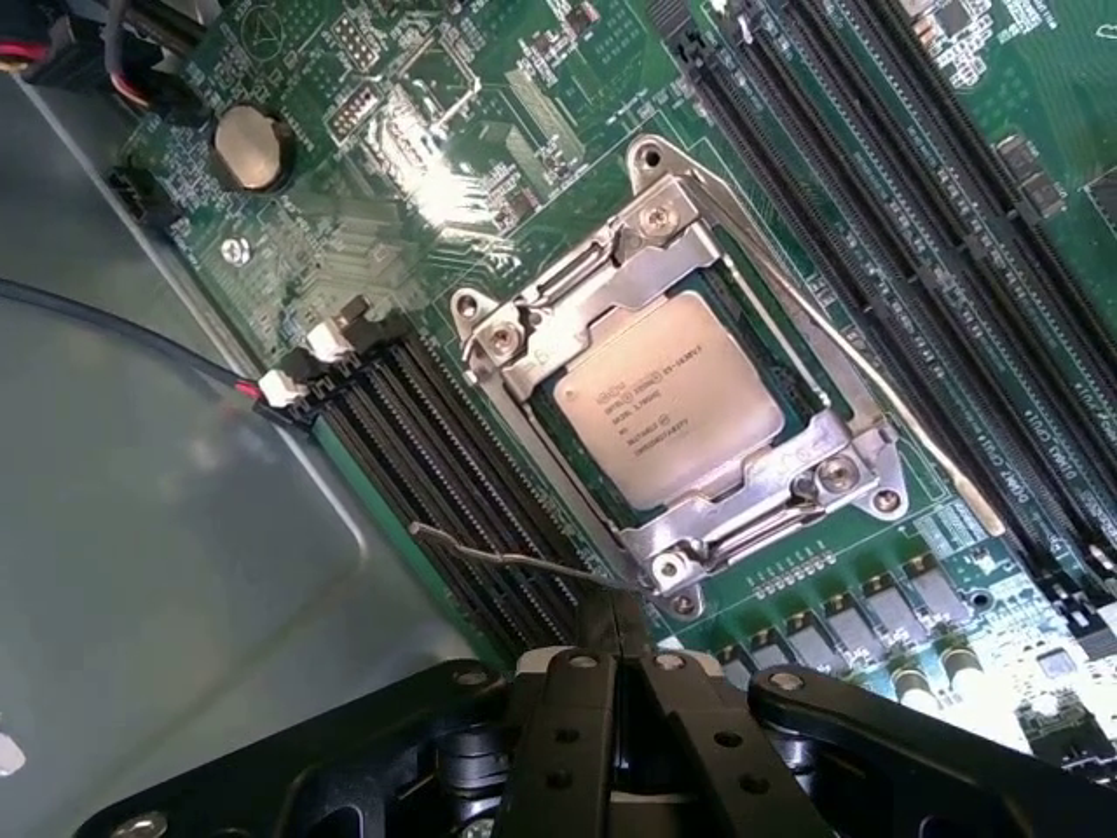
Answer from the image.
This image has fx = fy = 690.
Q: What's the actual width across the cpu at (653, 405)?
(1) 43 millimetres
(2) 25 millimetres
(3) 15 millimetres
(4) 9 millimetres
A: (1)
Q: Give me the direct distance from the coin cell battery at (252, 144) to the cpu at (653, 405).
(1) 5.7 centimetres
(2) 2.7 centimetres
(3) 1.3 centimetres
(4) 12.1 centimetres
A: (4)
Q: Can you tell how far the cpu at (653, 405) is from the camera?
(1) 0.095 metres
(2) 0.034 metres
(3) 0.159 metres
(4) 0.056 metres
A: (3)
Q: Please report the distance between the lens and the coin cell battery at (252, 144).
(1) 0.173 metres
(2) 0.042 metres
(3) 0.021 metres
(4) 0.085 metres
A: (1)
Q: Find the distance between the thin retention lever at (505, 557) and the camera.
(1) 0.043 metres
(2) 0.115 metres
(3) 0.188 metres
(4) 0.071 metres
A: (3)
